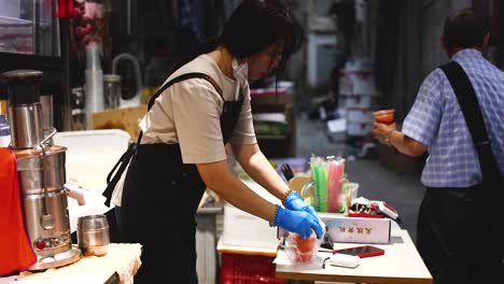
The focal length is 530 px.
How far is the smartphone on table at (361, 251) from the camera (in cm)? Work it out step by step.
Edges: (333, 253), (379, 248)
Real span ≈ 20.0 cm
Span in pixels = √((379 - 333)² + (253 - 248)²) = 46 px
Depth = focal length × real span / span in pixels = 530 × 20.0 / 46 = 230.4 cm
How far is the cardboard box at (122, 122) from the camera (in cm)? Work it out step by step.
Edges: (92, 115), (143, 115)
Real span ≈ 37.4 cm
Span in pixels = 143 - 92 = 51 px
Depth = focal length × real span / span in pixels = 530 × 37.4 / 51 = 388.7 cm
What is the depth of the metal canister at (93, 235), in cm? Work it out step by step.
Edges: (95, 214), (95, 256)
Real span ≈ 13.2 cm
Span in pixels = 256 - 214 = 42 px
Depth = focal length × real span / span in pixels = 530 × 13.2 / 42 = 166.6 cm
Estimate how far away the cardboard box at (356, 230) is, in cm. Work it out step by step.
Edges: (326, 227), (390, 231)
Real span ≈ 29.1 cm
Span in pixels = √((390 - 326)² + (231 - 227)²) = 64 px
Depth = focal length × real span / span in pixels = 530 × 29.1 / 64 = 241.0 cm
